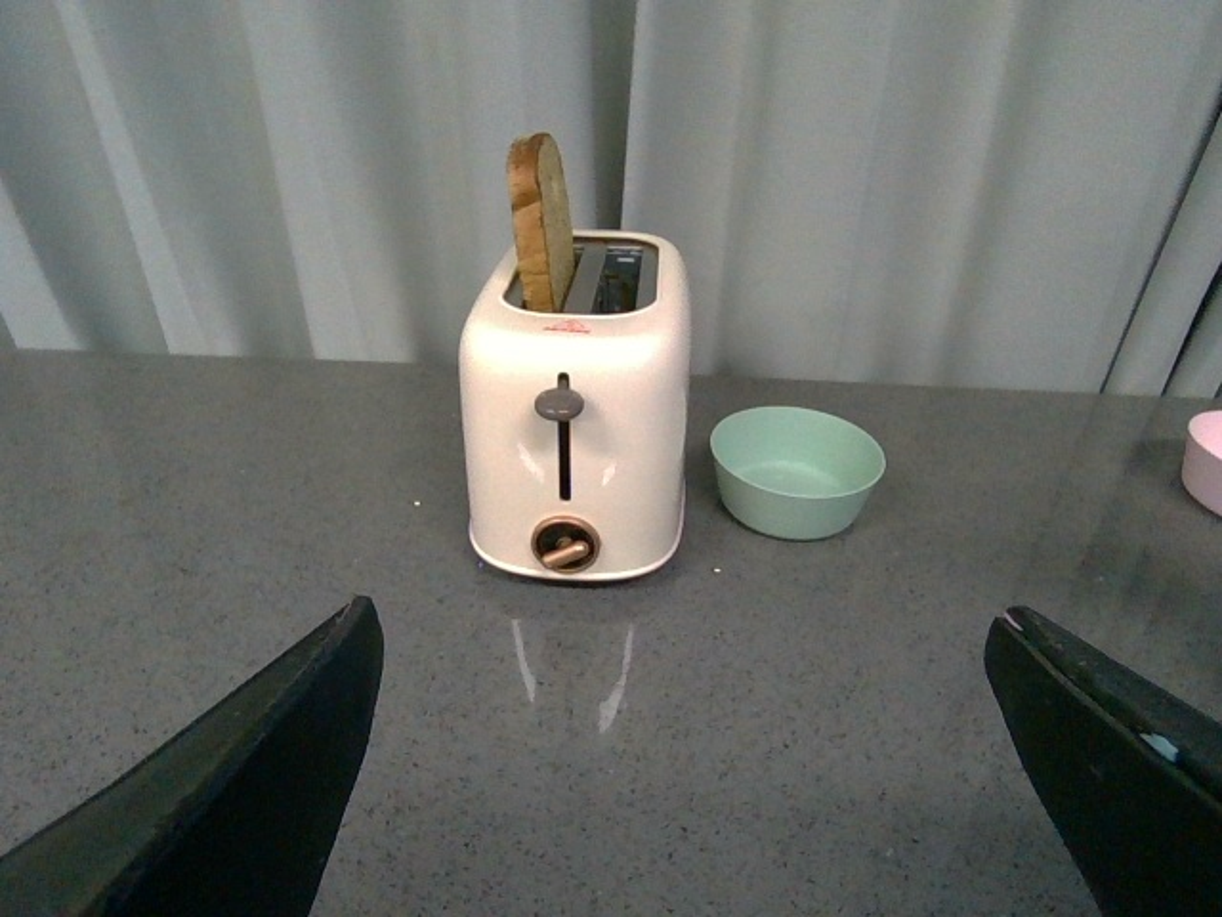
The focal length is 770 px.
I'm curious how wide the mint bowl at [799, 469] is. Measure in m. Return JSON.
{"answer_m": 0.113}
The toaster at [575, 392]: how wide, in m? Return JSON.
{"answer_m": 0.121}
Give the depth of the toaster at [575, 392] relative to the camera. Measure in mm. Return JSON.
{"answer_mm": 378}
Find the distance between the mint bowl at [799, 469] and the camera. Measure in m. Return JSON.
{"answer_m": 0.583}
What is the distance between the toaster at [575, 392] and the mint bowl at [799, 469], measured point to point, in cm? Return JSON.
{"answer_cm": 26.4}
